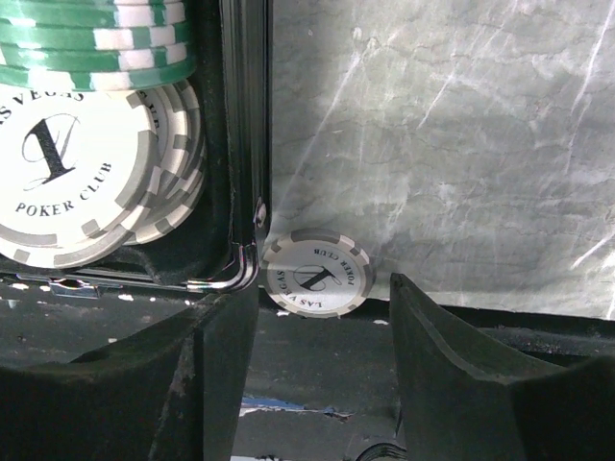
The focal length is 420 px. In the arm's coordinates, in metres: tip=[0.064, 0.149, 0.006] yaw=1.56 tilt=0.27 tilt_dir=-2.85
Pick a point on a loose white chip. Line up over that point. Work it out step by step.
Loose white chip: pixel (318, 276)
Spot straight below the gripper: (322, 279)
Offset right in the image ≈ -0.001 m
Offset up in the image ≈ 0.001 m
Image right, in the arm's axes = (cos(yaw), sin(yaw)) = (cos(1.56), sin(1.56)) = (0.011, 1.000)
Image up, in the arm's axes = (-sin(yaw), cos(yaw)) = (-1.000, 0.011)
Move = offset right × image right + offset up × image up = -0.001 × (0.011, 1.000) + 0.001 × (-1.000, 0.011) = (-0.001, -0.001) m
Goal = tip + move = (0.064, 0.149) + (-0.001, -0.001) = (0.063, 0.148) m
Distance to move = √((-0.001)² + (-0.001)²) = 0.001 m
Lined up before moving (within 0.02 m)? 0.001 < 0.02, so yes
